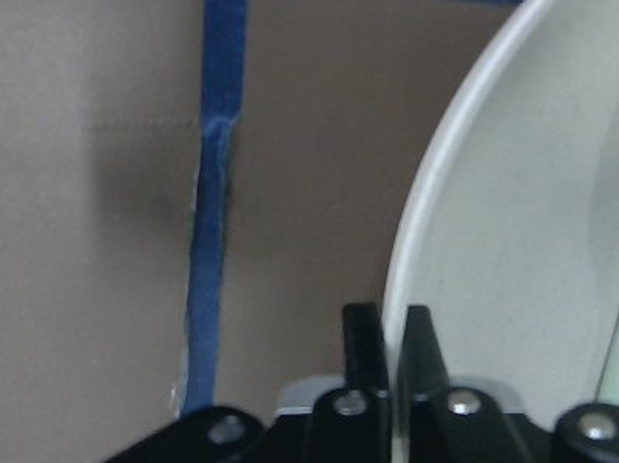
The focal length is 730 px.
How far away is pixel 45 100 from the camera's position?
0.17 m

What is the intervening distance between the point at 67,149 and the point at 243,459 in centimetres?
10.0

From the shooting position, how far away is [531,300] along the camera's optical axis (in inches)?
6.92

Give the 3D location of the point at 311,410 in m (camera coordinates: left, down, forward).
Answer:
(0.000, 0.027, 0.113)

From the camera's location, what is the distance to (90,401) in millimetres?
203

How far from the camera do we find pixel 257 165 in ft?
0.61

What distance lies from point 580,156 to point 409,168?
4.6 cm

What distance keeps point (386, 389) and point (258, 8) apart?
9.6 cm

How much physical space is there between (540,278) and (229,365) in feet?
0.29

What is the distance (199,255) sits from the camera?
0.19 metres

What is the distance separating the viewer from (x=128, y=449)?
106 mm

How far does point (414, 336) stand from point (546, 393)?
0.217ft

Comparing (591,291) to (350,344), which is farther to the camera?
(591,291)

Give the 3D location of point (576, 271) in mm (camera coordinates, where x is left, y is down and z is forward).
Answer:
(-65, 10, 177)

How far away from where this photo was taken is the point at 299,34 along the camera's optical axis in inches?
6.88

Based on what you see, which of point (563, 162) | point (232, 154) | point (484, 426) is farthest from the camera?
point (232, 154)

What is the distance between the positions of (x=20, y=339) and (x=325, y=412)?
0.366 feet

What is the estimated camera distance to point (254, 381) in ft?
0.69

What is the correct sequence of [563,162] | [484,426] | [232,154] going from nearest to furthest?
[484,426]
[563,162]
[232,154]

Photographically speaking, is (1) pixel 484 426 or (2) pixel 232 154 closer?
(1) pixel 484 426

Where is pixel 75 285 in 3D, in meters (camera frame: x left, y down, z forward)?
(0.060, 0.013, 0.189)

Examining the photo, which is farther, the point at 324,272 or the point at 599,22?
the point at 324,272

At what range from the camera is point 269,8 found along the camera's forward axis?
171mm
